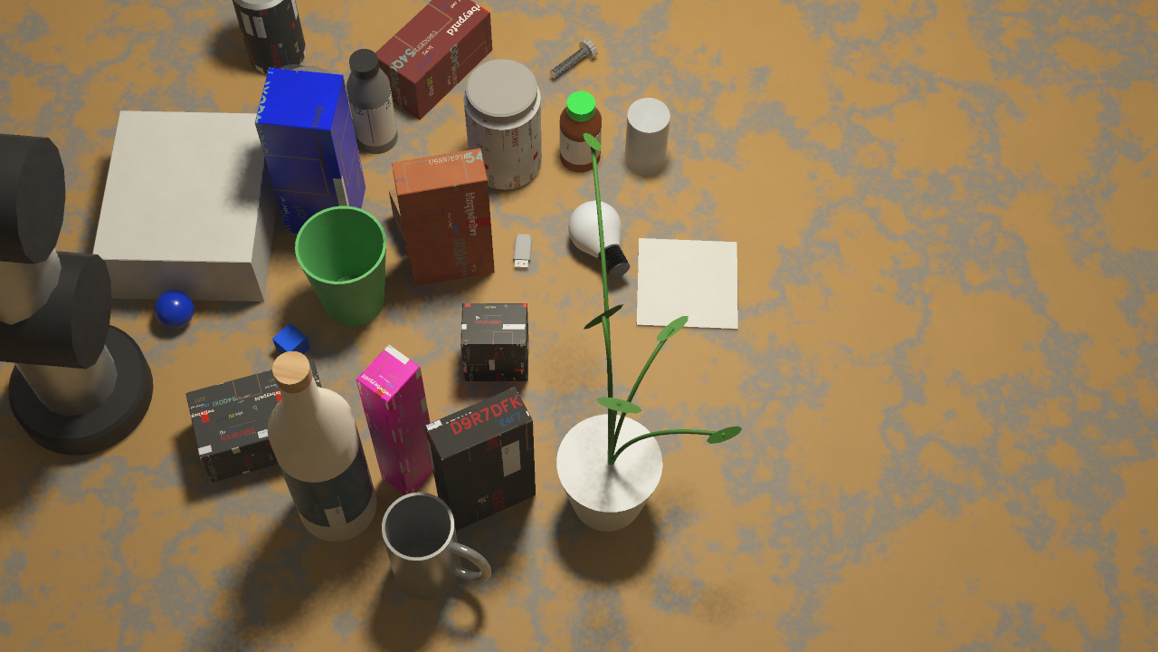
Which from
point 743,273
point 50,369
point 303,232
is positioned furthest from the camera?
point 743,273

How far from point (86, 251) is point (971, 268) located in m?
0.943

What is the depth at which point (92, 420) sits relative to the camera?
1.530 meters

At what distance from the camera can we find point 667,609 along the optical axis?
148.2 cm

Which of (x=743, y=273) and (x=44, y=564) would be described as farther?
(x=743, y=273)

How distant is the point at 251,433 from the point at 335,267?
0.712 feet

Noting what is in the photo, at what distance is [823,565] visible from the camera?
1.505 metres

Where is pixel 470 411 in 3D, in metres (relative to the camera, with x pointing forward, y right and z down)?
(1.382, -0.096, 0.076)

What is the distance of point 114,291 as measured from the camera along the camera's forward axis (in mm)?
1619

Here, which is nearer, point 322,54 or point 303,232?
point 303,232

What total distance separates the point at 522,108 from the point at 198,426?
452 millimetres

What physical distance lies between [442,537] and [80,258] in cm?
42.3

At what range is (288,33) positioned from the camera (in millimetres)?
1719

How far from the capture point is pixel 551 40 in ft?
5.905

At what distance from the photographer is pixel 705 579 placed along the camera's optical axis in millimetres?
1497

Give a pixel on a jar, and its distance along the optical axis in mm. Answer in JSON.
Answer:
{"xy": [505, 121], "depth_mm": 1591}

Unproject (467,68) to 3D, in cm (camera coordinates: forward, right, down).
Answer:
(176.6, -12.6, -29.1)

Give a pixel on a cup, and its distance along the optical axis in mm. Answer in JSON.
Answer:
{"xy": [345, 257], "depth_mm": 1621}

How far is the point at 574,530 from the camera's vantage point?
4.983ft
